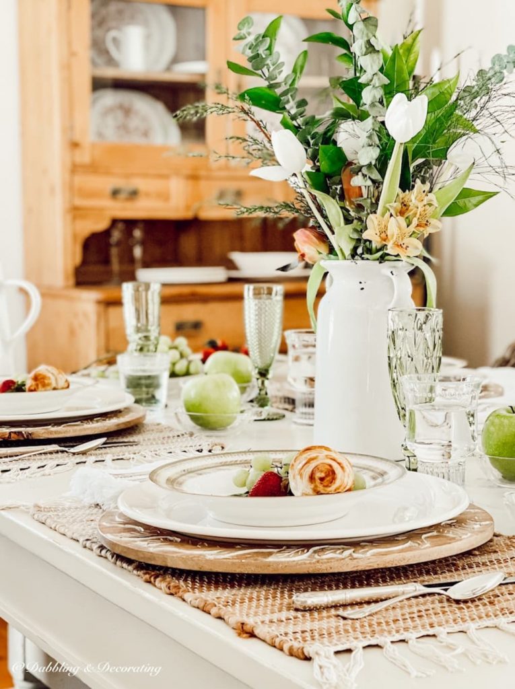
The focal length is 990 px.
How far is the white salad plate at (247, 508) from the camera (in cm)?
82.5
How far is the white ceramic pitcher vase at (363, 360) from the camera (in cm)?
116.3
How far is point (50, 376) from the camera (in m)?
1.342
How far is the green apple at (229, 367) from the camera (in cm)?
170.1
